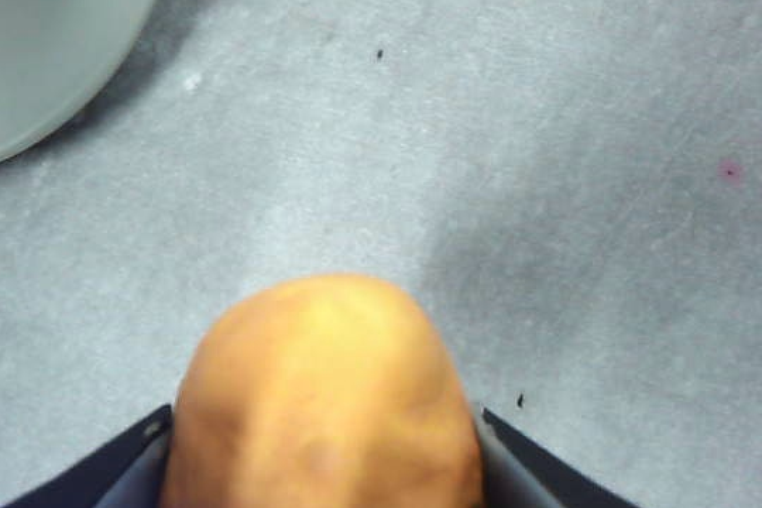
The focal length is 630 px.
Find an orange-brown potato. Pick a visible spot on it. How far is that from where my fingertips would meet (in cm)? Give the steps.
Where the fingertips would meet: at (321, 421), depth: about 13.4 cm
Orange-brown potato: at (325, 455), depth: about 9.0 cm
Forward = object depth - fingertip depth = 9.0 - 13.4 = -4.4 cm
Right of the fingertips: about 0.1 cm
Down from the fingertips: about -0.4 cm
Total distance = sqrt(forward^2 + right^2 + down^2) = sqrt((-4.4)^2 + 0.1^2 + (-0.4)^2) = 4.4 cm
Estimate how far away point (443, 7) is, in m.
0.29
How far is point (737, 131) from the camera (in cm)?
27.5
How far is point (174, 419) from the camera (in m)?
0.12
